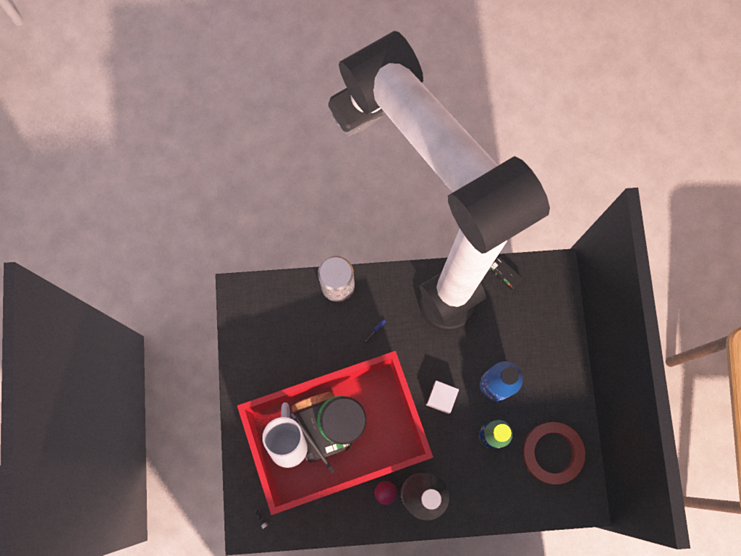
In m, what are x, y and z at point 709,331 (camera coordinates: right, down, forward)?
(0.964, 0.151, 2.461)

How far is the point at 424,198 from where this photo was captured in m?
2.543

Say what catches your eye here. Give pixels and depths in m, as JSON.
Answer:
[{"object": "ball", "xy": [386, 492], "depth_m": 1.591}, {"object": "mug", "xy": [285, 440], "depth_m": 1.573}]

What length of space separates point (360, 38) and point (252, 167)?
1.720ft

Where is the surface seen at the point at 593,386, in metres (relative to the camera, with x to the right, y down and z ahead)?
(0.431, 0.209, 1.676)

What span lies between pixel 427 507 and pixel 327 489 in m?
0.244

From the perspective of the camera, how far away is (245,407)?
60.90 inches

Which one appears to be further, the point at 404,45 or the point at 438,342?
the point at 438,342

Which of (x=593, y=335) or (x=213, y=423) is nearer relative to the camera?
(x=593, y=335)

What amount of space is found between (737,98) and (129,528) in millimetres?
2116

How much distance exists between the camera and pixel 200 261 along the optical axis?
2501 mm

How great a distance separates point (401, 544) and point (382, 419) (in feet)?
2.670

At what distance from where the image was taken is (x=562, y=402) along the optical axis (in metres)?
1.669

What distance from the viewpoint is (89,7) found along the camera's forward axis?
105.18 inches

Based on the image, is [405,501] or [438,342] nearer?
[405,501]

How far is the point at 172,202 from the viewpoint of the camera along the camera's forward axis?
99.97 inches

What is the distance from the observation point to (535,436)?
1631 mm

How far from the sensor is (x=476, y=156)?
3.493ft
